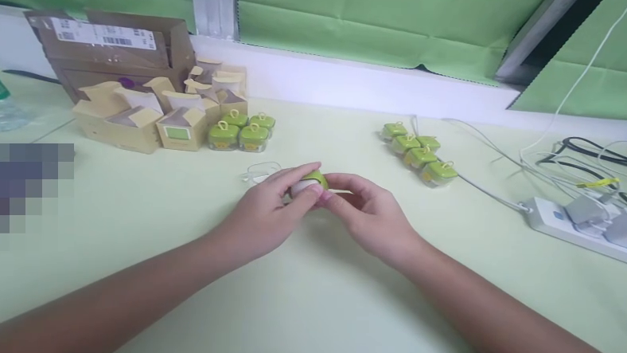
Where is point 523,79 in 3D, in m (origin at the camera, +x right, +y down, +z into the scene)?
(0.621, -0.371, 0.647)

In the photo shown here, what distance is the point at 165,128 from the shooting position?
0.388 meters

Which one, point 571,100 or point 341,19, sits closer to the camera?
point 341,19

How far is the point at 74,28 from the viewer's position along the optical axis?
340mm

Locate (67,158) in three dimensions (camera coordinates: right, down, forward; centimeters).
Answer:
(-36.7, -4.0, 41.0)

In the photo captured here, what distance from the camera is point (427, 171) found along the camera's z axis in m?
0.438

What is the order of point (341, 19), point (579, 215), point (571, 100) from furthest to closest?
point (571, 100) → point (341, 19) → point (579, 215)

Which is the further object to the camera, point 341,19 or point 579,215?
point 341,19

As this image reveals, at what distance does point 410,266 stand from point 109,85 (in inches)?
18.91

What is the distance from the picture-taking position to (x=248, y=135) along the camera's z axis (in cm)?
42.8

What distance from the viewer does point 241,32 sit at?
0.531 meters

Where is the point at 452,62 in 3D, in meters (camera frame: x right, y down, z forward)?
(0.392, -0.418, 0.618)

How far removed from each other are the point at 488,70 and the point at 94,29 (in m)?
0.873

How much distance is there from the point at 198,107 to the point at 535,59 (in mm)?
846

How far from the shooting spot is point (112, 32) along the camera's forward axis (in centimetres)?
34.6

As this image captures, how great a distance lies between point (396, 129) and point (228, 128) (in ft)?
1.075

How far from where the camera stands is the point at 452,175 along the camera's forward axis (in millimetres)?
429

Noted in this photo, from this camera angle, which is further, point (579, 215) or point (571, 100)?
point (571, 100)

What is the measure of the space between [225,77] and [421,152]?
0.405 meters

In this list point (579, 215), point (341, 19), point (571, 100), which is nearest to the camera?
point (579, 215)

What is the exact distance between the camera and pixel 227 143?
430 mm

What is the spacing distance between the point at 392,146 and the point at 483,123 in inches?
15.79

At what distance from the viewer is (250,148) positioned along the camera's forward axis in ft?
1.450
